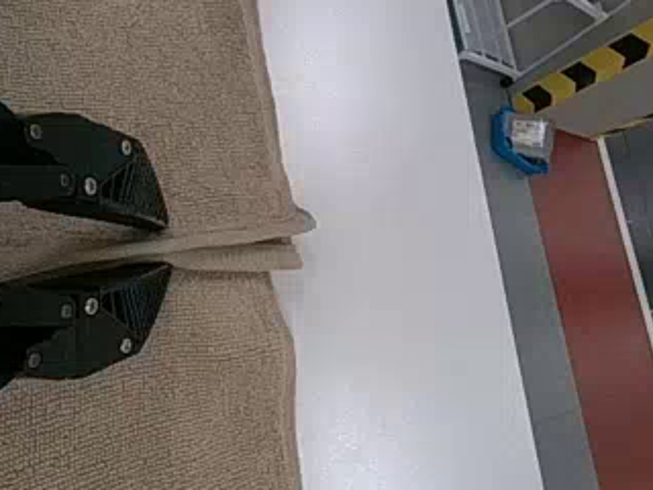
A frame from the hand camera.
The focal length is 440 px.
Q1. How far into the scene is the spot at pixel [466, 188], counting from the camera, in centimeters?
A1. Roughly 36.9 cm from the viewpoint.

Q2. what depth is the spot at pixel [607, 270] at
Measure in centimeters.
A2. I'd say 228.4 cm.

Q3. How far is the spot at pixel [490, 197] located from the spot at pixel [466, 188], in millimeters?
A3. I'd say 1572 mm.

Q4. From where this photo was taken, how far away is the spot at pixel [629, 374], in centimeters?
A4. The camera is 215.8 cm from the spot at pixel [629, 374].

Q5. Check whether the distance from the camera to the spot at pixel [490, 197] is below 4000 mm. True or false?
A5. True

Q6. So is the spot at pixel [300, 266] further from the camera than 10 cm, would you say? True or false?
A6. True

